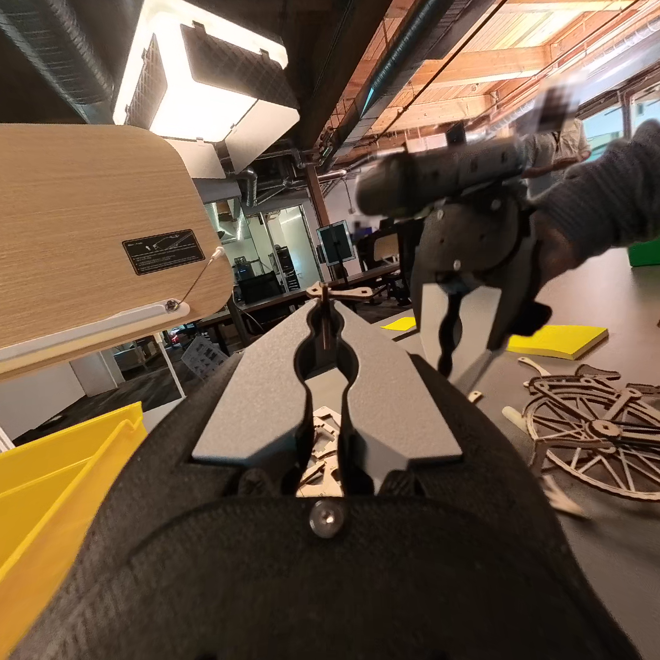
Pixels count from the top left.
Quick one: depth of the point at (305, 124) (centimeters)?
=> 431.8 centimeters.
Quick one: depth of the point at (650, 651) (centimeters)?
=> 9.7 centimeters.
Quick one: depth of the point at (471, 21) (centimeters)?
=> 255.6 centimeters.
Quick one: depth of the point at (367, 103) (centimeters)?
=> 351.4 centimeters.
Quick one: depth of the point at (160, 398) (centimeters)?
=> 307.3 centimeters.
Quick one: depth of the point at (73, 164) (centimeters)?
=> 28.2 centimeters.
